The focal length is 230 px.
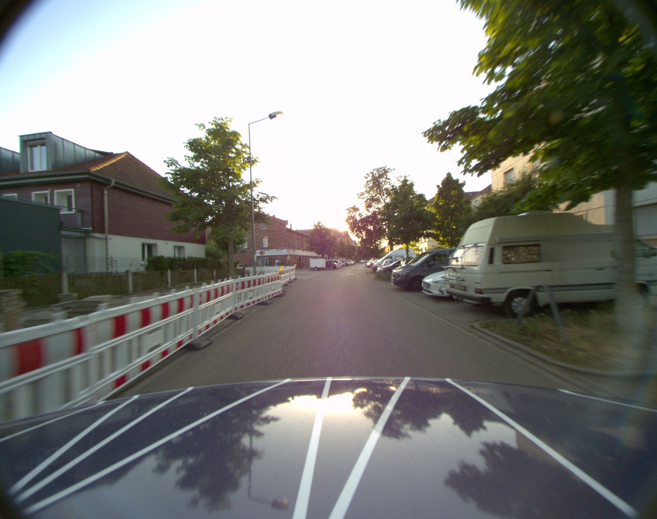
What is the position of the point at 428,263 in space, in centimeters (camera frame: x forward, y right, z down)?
(1040, 444, 7)

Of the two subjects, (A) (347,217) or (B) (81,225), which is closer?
(B) (81,225)

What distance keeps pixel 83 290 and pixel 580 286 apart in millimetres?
15777

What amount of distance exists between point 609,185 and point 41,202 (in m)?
21.9

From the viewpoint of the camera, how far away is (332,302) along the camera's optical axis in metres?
9.06

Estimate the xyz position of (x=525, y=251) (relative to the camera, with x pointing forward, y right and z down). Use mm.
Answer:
(5394, 4563, -244)

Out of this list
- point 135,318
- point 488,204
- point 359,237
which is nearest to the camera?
point 135,318

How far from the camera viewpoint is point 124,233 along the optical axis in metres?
13.1

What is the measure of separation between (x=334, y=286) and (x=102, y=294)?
35.7 ft

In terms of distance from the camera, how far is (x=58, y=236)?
34.4 ft

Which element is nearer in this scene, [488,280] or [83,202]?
[488,280]

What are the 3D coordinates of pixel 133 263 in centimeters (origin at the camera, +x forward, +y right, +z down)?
(1365, -1159, 9)

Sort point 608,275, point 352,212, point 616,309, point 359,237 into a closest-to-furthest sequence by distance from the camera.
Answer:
point 616,309 → point 608,275 → point 359,237 → point 352,212

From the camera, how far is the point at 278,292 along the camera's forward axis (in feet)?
34.5

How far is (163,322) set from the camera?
356cm

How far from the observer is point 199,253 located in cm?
1930

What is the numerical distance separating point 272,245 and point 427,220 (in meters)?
32.7

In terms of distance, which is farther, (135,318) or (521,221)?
(521,221)

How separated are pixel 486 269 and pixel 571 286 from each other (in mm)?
1885

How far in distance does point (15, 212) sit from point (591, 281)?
19.1 metres

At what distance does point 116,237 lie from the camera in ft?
41.7

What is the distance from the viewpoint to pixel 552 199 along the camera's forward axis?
5.07 metres

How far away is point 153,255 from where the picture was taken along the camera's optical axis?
50.1 feet
